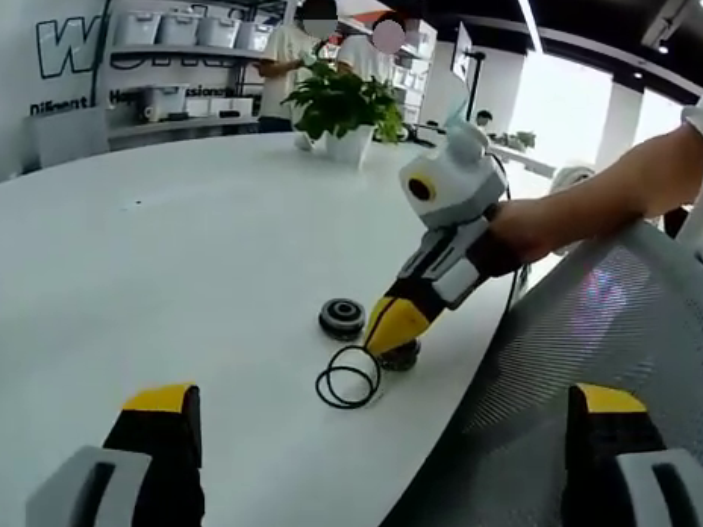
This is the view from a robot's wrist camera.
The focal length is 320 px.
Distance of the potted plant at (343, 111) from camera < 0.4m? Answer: No.
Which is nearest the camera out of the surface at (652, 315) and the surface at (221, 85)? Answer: The surface at (652, 315).
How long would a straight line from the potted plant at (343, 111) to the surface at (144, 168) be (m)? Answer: 0.584m.
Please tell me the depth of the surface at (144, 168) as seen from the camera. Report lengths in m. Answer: 0.688m.
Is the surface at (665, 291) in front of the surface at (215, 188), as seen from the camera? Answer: Yes.
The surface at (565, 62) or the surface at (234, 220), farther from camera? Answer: The surface at (565, 62).
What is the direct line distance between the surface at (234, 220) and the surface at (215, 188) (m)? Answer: 0.174m.
